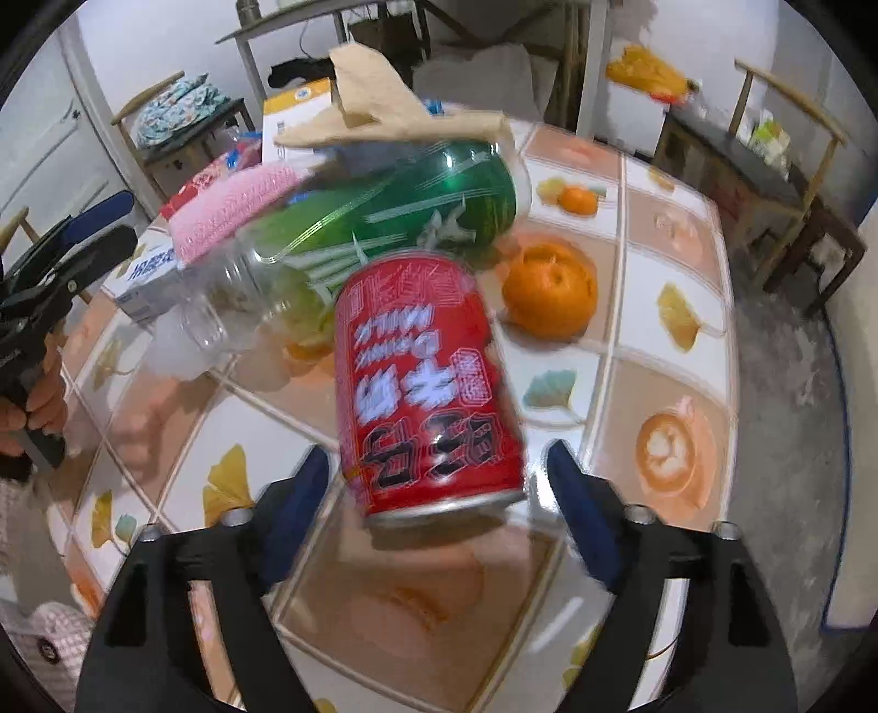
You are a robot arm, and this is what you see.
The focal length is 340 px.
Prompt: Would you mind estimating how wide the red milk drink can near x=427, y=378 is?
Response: 56 mm

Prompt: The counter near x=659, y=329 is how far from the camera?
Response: 173 mm

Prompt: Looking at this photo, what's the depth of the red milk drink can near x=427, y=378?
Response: 100 mm

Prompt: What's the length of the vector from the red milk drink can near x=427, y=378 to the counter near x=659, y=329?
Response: 158 mm

